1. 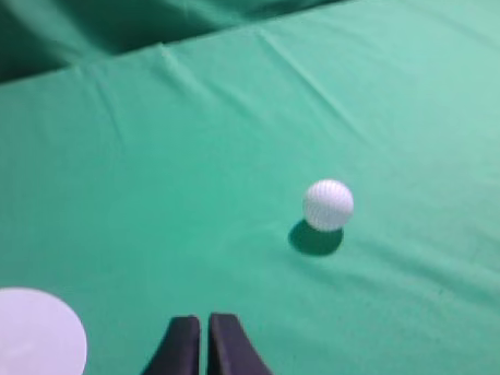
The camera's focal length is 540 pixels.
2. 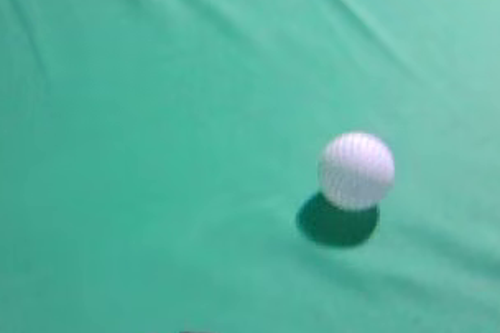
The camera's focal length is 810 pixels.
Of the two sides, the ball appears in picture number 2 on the right.
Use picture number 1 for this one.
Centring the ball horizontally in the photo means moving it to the left.
